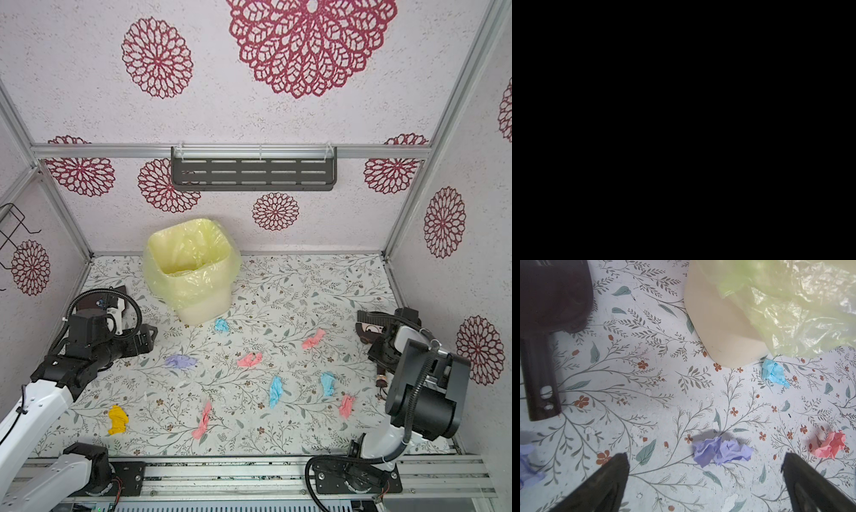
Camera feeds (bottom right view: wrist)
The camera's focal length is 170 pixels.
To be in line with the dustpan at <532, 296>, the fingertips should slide 25.0 cm to the left.
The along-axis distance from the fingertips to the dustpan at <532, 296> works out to 20.5 cm.
